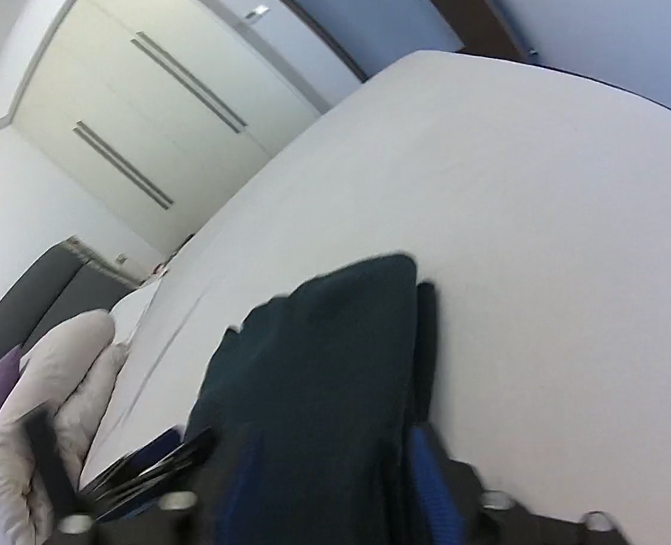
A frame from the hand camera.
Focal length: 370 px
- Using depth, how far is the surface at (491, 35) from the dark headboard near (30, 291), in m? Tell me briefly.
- Best guess: 3.08m.
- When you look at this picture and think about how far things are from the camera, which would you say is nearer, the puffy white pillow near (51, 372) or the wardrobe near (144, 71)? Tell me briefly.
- It looks like the puffy white pillow is nearer.
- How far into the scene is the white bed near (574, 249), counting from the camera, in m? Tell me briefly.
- Depth: 0.20m.
